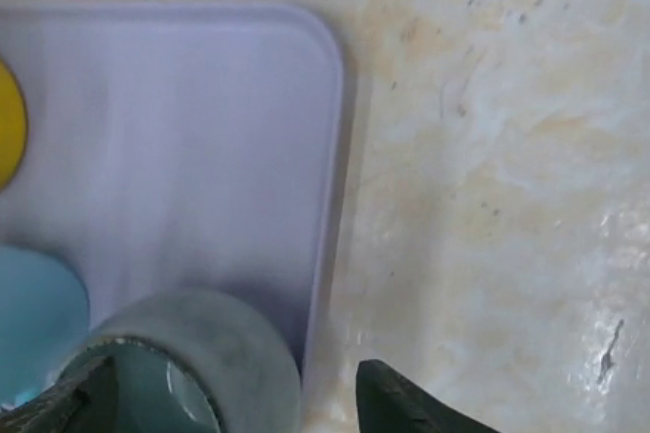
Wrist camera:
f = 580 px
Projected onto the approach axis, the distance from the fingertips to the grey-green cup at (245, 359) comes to 4.1 cm.
